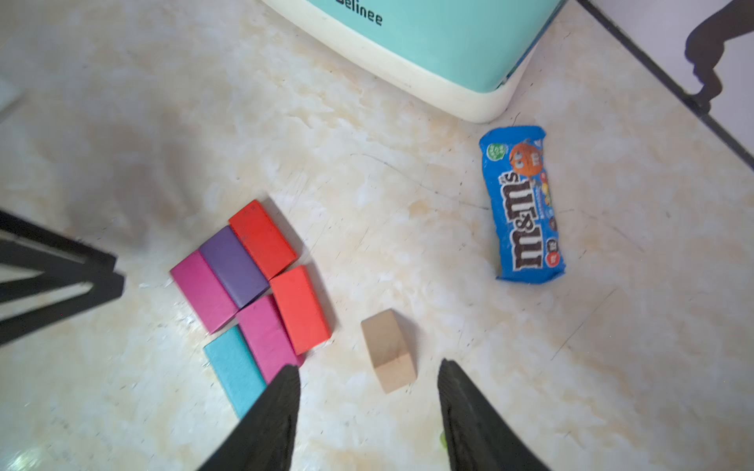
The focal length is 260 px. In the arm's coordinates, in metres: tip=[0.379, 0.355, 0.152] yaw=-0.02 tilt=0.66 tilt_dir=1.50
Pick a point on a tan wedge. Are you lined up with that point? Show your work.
Tan wedge: pixel (390, 350)
Going straight down, the gripper lands at: (362, 322)
Gap right in the picture: about 0.021 m
Gap up in the picture: about -0.017 m
Picture right, in the arm's axes = (cos(yaw), sin(yaw)) = (cos(-0.02), sin(-0.02)) = (1.000, -0.020)
Picture up, in the arm's axes = (-sin(yaw), cos(yaw)) = (0.020, 1.000)
Move = gap right * picture right + gap up * picture up = 0.021 * (1.000, -0.020) + (-0.017) * (0.020, 1.000) = (0.021, -0.017) m
Goal = tip + move = (0.379, 0.355) + (0.021, -0.017) = (0.400, 0.338) m
Distance to move = sqrt(0.021^2 + (-0.017)^2) = 0.027 m
Lined up (within 0.02 m)? 0.027 >= 0.02, so no
